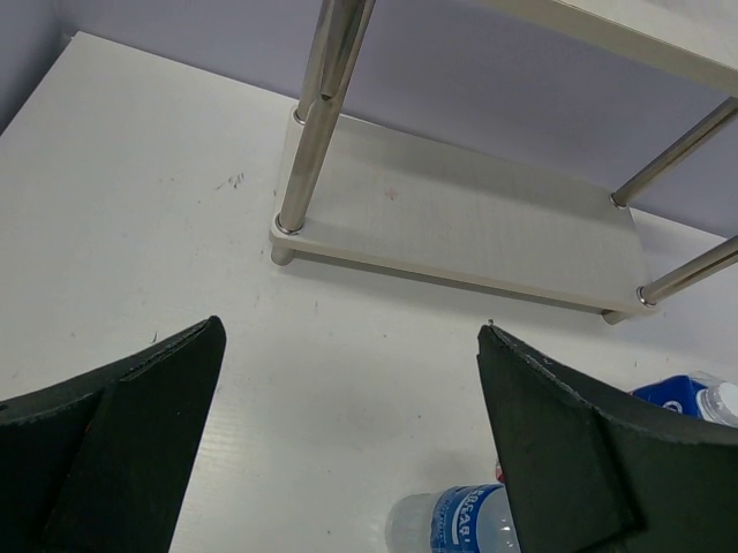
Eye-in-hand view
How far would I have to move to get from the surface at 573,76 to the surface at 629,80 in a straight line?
7.0 cm

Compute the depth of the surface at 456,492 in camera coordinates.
33.9 cm

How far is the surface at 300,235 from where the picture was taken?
45.9 cm

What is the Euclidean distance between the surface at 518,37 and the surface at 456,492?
50.7 cm

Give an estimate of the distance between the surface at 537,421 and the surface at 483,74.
57.7 cm

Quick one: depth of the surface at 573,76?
57.1 cm

